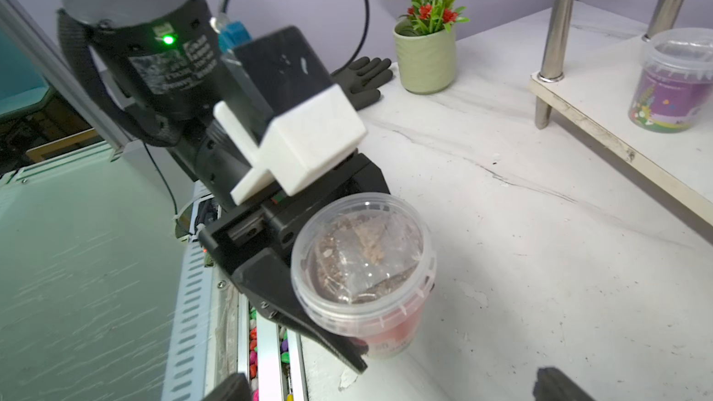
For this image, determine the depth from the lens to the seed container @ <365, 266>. Roughly 144mm.
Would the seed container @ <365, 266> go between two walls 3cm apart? No.
